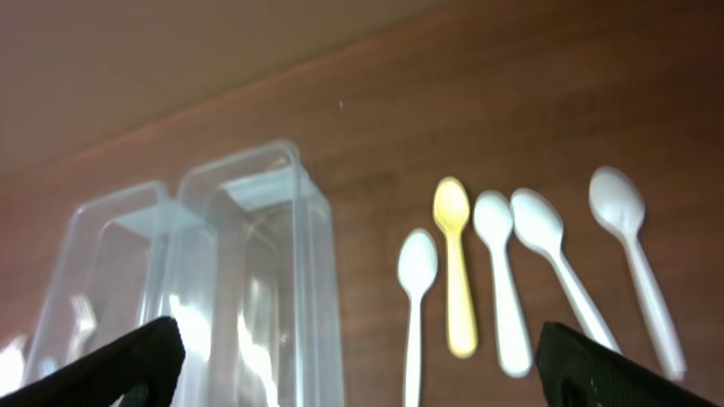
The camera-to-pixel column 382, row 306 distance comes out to 0.342 metres.
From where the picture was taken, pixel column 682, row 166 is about 0.309 metres away.
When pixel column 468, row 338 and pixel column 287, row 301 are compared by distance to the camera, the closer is pixel column 468, row 338.
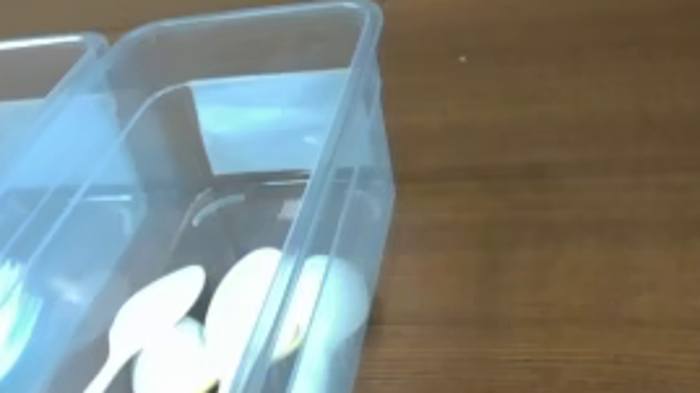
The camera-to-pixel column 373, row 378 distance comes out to 0.333 metres.
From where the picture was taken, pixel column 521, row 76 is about 0.493 metres away.
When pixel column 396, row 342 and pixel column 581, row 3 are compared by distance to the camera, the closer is pixel column 396, row 342.
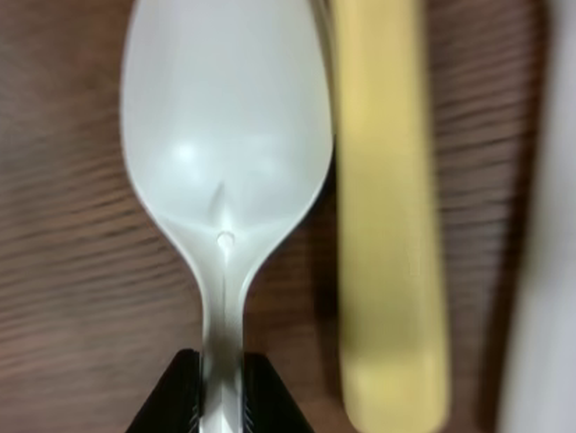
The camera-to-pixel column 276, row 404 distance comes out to 0.070 metres.
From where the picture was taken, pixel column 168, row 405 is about 0.067 metres away.
